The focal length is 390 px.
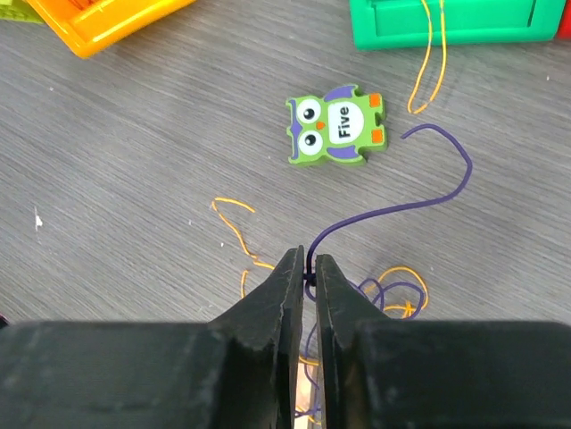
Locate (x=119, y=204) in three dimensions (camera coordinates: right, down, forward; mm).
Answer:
(-145, -9, 351)

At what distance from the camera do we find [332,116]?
0.269 metres

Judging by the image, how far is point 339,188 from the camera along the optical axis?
28.2 cm

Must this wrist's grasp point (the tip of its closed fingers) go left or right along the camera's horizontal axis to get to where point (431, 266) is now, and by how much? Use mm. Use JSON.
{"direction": "right", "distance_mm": 91}

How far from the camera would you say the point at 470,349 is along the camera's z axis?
3.2 cm

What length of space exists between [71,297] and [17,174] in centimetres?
13.7

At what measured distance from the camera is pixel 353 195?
27.8 cm

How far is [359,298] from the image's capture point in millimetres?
96

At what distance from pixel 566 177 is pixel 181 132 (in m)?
0.289

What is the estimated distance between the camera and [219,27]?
1.073ft

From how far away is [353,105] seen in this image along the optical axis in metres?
0.263

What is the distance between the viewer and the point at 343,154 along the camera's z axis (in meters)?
0.264

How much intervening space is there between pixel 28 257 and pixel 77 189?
0.085 meters

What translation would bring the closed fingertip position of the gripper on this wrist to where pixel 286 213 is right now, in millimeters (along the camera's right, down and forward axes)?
(-7, -18, 146)

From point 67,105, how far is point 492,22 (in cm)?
36.6

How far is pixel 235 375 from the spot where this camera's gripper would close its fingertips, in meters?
0.103

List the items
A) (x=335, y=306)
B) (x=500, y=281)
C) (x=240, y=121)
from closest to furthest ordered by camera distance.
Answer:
(x=335, y=306) < (x=500, y=281) < (x=240, y=121)

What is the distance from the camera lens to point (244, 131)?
31.3cm

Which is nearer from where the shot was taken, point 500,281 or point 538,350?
point 538,350

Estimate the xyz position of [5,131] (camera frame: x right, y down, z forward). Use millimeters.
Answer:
(-279, -83, 407)

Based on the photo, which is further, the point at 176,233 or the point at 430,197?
the point at 176,233

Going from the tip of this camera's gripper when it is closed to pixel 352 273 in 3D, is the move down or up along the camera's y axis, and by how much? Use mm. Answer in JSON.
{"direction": "down", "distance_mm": 25}

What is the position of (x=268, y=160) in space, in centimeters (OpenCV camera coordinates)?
(-1.2, -4.2, 30.3)

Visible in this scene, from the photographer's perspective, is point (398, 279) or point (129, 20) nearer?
point (398, 279)

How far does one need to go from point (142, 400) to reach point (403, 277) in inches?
9.88

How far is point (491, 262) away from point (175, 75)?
29.1cm

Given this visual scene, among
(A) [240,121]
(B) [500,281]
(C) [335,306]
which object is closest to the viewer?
(C) [335,306]
